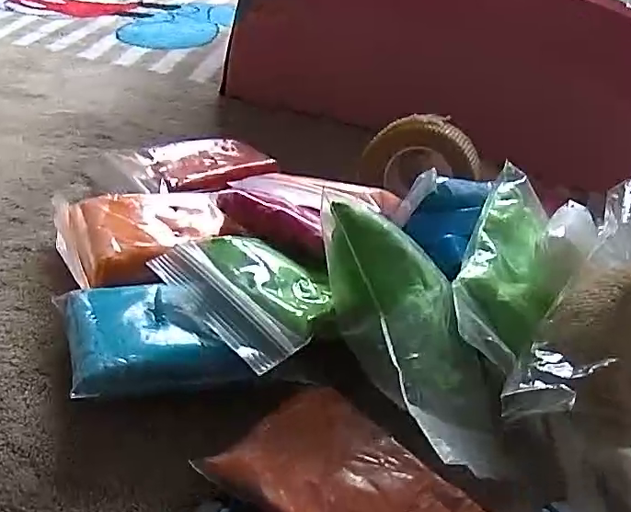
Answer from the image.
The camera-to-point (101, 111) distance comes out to 0.318 metres.
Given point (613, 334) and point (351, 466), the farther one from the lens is point (613, 334).
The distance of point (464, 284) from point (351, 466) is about 0.069 metres.
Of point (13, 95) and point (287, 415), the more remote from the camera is point (13, 95).
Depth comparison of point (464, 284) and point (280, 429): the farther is point (464, 284).
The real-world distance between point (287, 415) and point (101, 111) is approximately 0.223 metres.
